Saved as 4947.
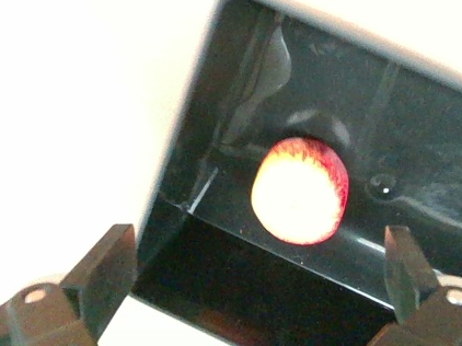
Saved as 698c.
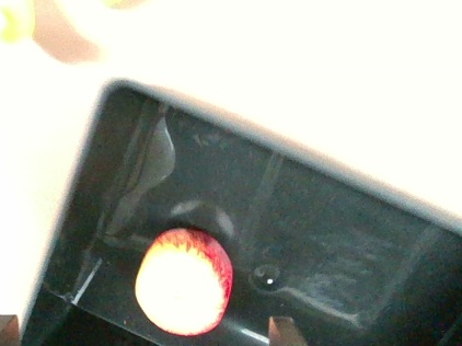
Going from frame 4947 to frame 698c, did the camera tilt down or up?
up
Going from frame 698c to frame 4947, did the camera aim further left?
yes
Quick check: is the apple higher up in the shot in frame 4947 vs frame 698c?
yes
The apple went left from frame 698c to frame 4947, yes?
no
